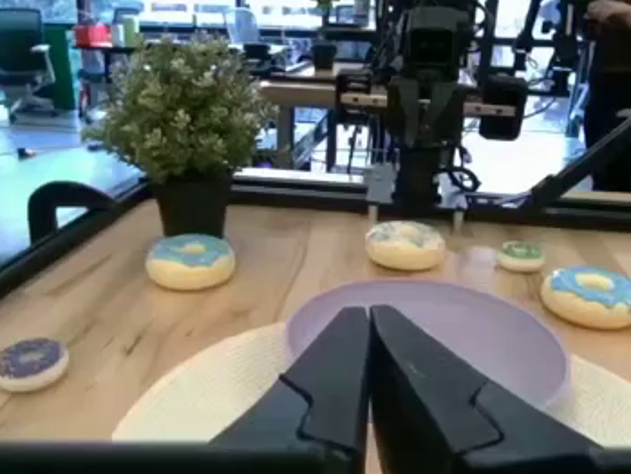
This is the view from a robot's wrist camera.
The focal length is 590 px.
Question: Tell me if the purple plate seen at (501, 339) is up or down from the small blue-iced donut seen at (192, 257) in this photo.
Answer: Down.

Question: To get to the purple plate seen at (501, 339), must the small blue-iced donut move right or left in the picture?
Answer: Right.

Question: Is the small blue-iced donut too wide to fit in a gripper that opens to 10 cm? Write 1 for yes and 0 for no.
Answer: 0

